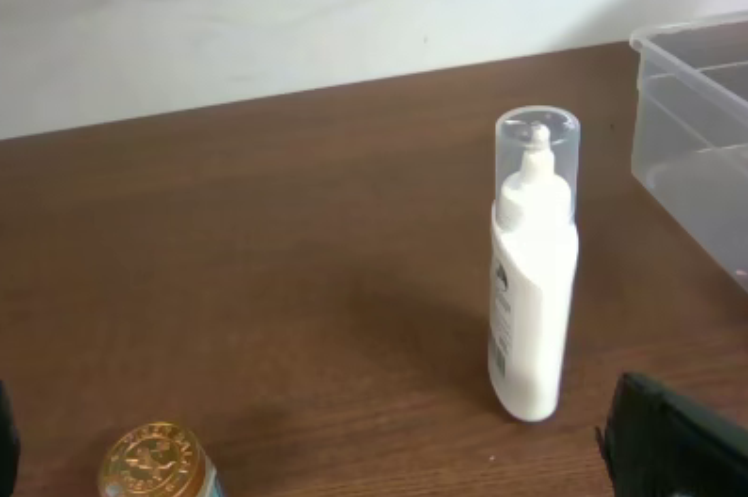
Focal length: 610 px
### Along the tool's pointing axis, how far past the tip is the jar @ 159,479? Use centimeters.
About 8.1 cm.

### Give the lateral move that would center the gripper on the bottle @ 534,279. Use centimeters.
8.1 cm to the right.

### Robot, how far up or down in your own frame do you need to shift to line up with the jar @ 159,479? Use centimeters.
11.7 cm down.

### In the direction the gripper is pointing, how far off is the bottle @ 534,279? Use centimeters.
About 11.8 cm.

### left or right of the jaws: the jar @ 159,479
Left.

